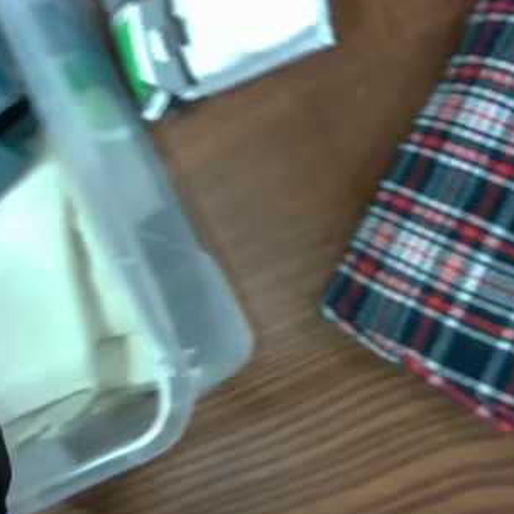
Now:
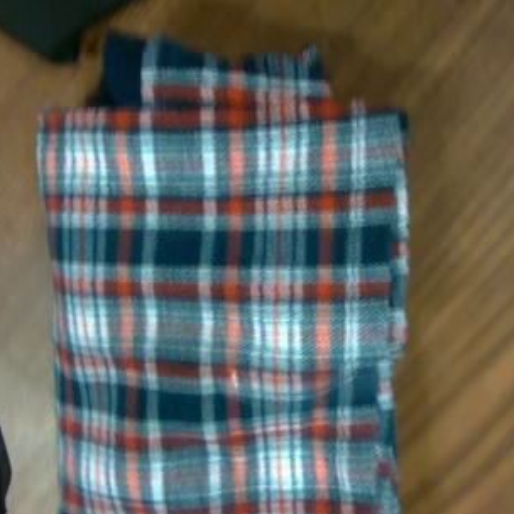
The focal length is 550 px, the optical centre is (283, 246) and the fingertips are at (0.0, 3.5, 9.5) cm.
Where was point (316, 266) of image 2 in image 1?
out of view
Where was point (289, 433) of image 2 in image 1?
out of view
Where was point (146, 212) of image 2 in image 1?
out of view
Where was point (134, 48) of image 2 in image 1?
out of view
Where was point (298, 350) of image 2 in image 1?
out of view
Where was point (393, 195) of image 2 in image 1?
out of view
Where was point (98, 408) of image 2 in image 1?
[444, 196]
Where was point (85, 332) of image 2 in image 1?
[477, 122]
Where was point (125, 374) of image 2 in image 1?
[495, 173]
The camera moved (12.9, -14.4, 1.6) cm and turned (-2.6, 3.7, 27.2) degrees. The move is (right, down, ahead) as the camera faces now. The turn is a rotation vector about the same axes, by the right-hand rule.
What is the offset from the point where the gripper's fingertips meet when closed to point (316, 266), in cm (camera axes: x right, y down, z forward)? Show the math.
In image 1: out of view, so can't triangulate
Depth ≈ 22.7 cm
Right of the camera = (x − centre x) × depth ÷ focal length = (316 − 283) × 22.7 ÷ 550 = 1.4 cm
Down from the camera = (y − centre y) × depth ÷ focal length = (266 − 246) × 22.7 ÷ 550 = 0.8 cm
Offset = (right, down, depth) − fingertips = (1.4, 0.8, 22.7) − (0.0, 3.5, 9.5) = (1.4, -2.7, 13.2) cm
Would the fingertips close on that exact spot? no
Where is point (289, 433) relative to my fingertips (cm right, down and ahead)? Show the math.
In image 1: out of view, so can't triangulate
Depth ≈ 25.4 cm
Right of the camera = (x − centre x) × depth ÷ focal length = (289 − 283) × 25.4 ÷ 550 = 0.3 cm
Down from the camera = (y − centre y) × depth ÷ focal length = (433 − 246) × 25.4 ÷ 550 = 8.6 cm
Offset = (right, down, depth) − fingertips = (0.3, 8.6, 25.4) − (0.0, 3.5, 9.5) = (0.3, 5.1, 15.9) cm
Would the fingertips close on that exact spot? no
